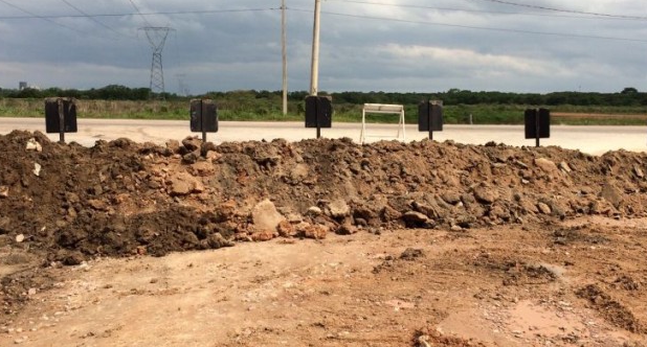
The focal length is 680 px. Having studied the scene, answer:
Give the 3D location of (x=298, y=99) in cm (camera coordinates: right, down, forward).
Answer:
(-208, -624, 5779)

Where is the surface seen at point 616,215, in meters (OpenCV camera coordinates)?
(4.40, 0.64, 10.26)

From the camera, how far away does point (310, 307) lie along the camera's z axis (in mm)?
5733

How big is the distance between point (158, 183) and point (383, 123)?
75.9 feet

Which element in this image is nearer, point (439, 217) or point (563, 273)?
point (563, 273)

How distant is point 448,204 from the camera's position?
9.35 metres

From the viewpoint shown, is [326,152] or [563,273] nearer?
[563,273]

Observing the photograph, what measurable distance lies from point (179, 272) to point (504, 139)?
17712mm

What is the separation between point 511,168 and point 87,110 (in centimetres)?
2929

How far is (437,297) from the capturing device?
6044mm

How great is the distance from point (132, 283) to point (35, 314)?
0.99 m

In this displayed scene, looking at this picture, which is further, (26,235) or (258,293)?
(26,235)

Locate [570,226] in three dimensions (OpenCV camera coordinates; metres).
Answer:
(3.38, 0.72, 9.35)

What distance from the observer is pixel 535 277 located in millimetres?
6676

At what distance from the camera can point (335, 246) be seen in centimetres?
793

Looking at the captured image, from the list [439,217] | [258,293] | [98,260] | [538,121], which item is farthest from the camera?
[538,121]

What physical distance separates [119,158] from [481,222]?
16.1 ft

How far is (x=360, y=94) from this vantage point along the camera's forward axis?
6794cm

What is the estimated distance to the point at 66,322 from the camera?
5.55 m

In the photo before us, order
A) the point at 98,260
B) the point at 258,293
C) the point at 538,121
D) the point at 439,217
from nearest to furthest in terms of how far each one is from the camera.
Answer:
1. the point at 258,293
2. the point at 98,260
3. the point at 439,217
4. the point at 538,121

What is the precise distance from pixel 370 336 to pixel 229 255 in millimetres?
2733

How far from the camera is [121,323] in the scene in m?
5.44

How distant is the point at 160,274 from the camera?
22.4 feet
